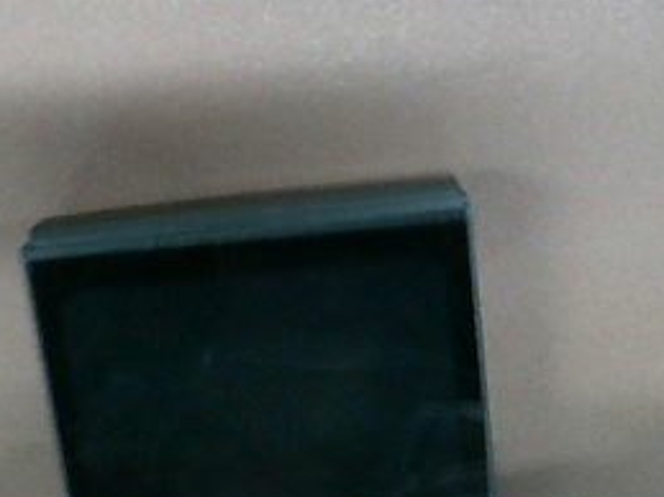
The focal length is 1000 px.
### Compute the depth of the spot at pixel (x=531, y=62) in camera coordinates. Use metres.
Around 0.160 metres.

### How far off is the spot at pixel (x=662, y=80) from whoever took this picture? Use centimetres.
16.0 centimetres from the camera.

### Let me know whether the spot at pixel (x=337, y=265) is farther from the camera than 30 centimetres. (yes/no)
No

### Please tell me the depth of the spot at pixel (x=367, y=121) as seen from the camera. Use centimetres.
Approximately 16.2 centimetres.

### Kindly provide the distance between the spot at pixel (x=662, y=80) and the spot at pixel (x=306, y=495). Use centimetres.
approx 8.9 centimetres

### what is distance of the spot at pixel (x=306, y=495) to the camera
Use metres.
It's 0.163 metres away.

